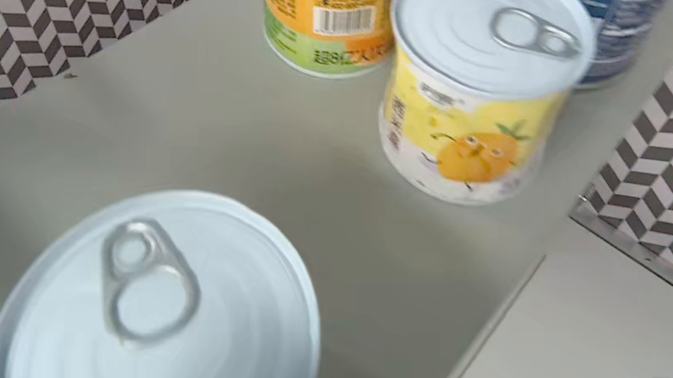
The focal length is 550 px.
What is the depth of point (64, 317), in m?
0.133
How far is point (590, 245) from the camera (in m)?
0.629
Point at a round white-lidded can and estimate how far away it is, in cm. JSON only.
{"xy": [491, 25], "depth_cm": 21.0}
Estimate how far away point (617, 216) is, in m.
0.653
